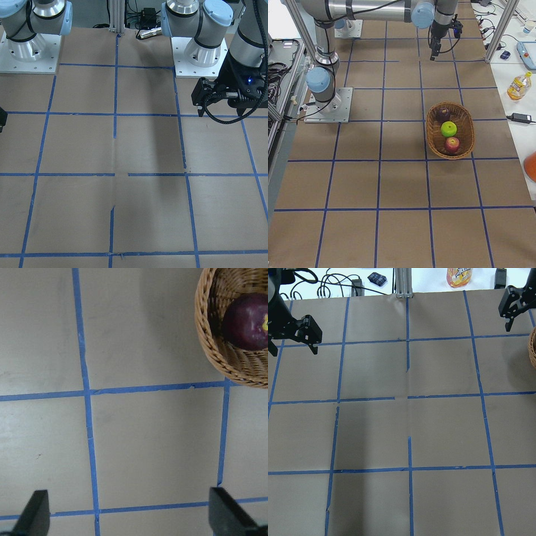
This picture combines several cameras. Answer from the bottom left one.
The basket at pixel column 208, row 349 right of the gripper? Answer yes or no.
yes
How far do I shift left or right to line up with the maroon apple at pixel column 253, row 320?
172 millimeters to the right
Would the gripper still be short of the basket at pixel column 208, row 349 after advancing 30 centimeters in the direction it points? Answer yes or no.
no
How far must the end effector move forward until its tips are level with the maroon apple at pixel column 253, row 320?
187 millimeters
